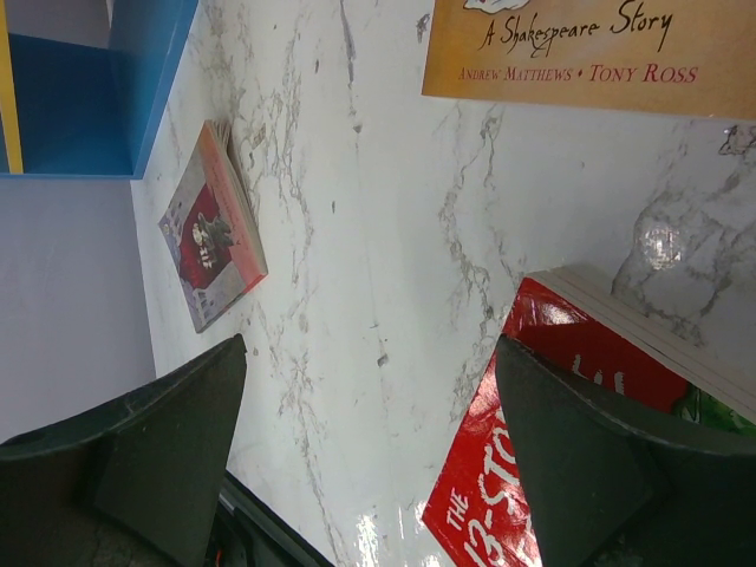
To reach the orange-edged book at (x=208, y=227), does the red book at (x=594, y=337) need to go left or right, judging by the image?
left
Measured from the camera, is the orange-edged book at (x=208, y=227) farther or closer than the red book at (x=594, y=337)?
farther
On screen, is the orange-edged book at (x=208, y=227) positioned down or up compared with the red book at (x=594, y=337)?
up
